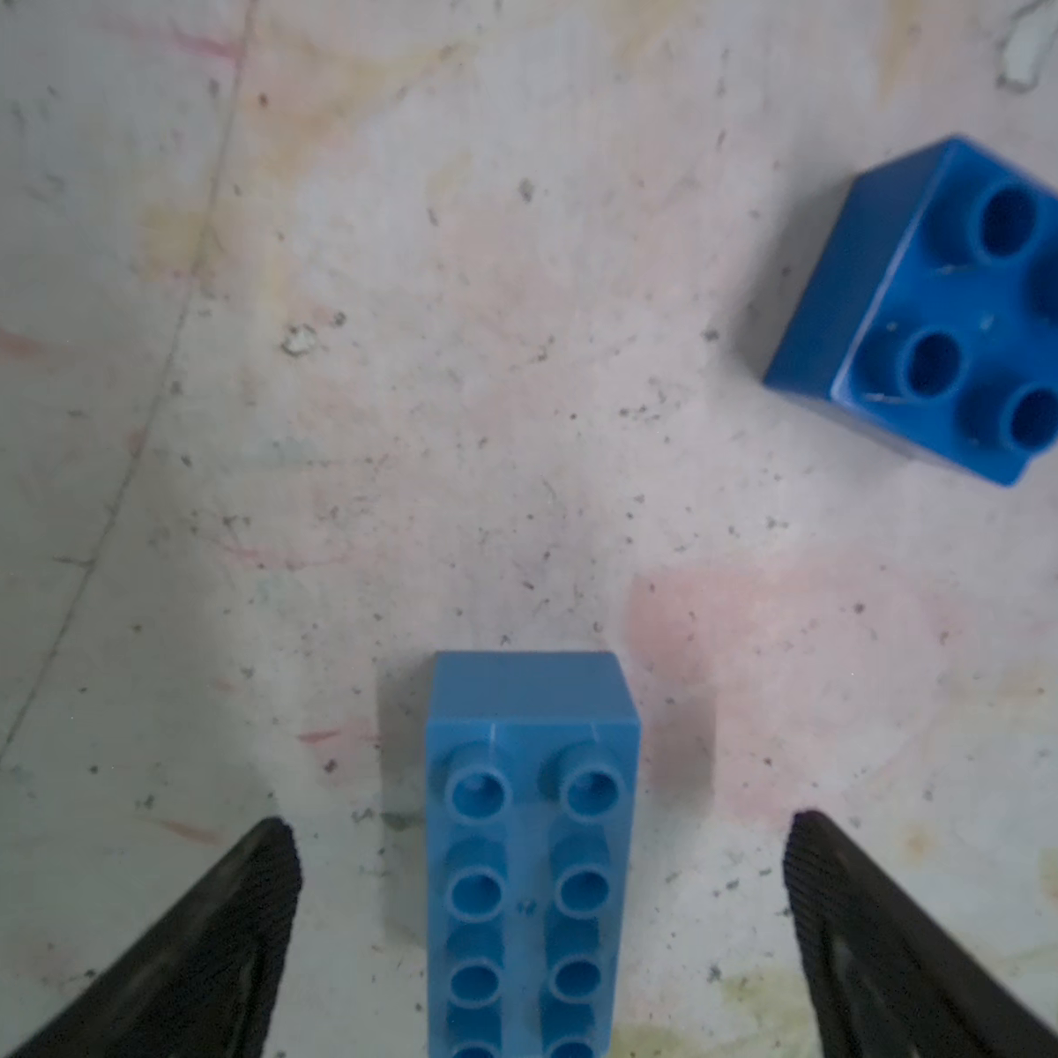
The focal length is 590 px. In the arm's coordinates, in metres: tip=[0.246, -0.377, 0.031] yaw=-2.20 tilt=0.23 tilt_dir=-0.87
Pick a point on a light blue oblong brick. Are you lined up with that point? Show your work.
Light blue oblong brick: pixel (532, 869)
Where the gripper would land: (543, 851)
Error right in the image ≈ -0.002 m
Error up in the image ≈ 0.001 m
Image right, in the arm's axes = (cos(yaw), sin(yaw)) = (cos(-2.20), sin(-2.20)) = (-0.589, -0.808)
Image up, in the arm's axes = (-sin(yaw), cos(yaw)) = (0.808, -0.589)
Move = error right × image right + error up × image up = -0.002 × (-0.589, -0.808) + 0.001 × (0.808, -0.589) = (0.002, 0.001) m
Target = tip + move = (0.246, -0.377) + (0.002, 0.001) = (0.248, -0.376) m
Distance to move = √(0.002² + 0.001²) = 0.002 m
Lined up (within 0.02 m)? 0.002 < 0.02, so yes
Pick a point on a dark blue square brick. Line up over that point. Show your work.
Dark blue square brick: pixel (963, 310)
Where the gripper would land: (543, 851)
Error right in the image ≈ 0.054 m
Error up in the image ≈ 0.077 m
Image right, in the arm's axes = (cos(yaw), sin(yaw)) = (cos(-2.20), sin(-2.20)) = (-0.589, -0.808)
Image up, in the arm's axes = (-sin(yaw), cos(yaw)) = (0.808, -0.589)
Move = error right × image right + error up × image up = 0.054 × (-0.589, -0.808) + 0.077 × (0.808, -0.589) = (0.030, -0.089) m
Target = tip + move = (0.246, -0.377) + (0.030, -0.089) = (0.276, -0.466) m
Distance to move = √(0.030² + (-0.089)²) = 0.094 m
Lined up before the move (within 0.02 m)? 0.094 ≥ 0.02, so no
